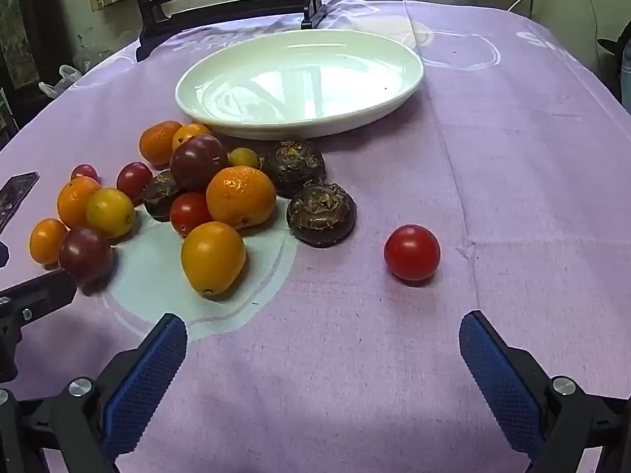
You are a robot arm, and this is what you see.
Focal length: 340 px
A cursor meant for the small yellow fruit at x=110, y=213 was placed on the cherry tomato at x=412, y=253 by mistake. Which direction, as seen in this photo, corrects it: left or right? Left.
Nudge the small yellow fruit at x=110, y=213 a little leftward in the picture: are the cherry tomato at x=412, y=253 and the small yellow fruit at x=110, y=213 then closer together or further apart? Further apart.
